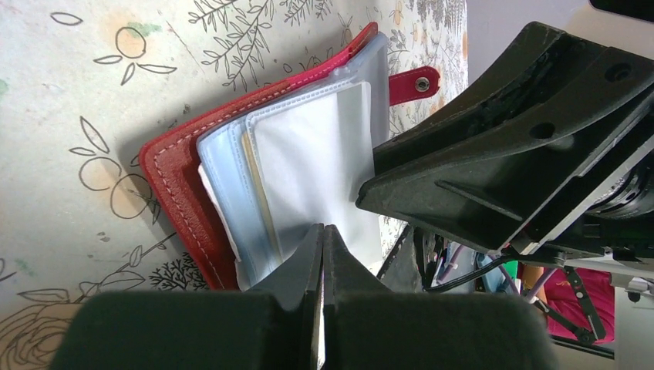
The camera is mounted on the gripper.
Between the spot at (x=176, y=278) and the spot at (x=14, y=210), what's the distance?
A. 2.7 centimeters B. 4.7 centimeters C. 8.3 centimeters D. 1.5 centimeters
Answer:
B.
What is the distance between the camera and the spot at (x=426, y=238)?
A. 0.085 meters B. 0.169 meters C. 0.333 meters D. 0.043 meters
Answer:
C.
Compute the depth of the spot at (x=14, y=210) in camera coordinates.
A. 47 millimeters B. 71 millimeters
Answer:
B.
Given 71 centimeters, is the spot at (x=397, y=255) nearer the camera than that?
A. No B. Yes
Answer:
B.
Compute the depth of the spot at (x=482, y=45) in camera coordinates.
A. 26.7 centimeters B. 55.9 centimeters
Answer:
B.
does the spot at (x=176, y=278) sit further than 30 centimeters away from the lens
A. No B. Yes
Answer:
A.
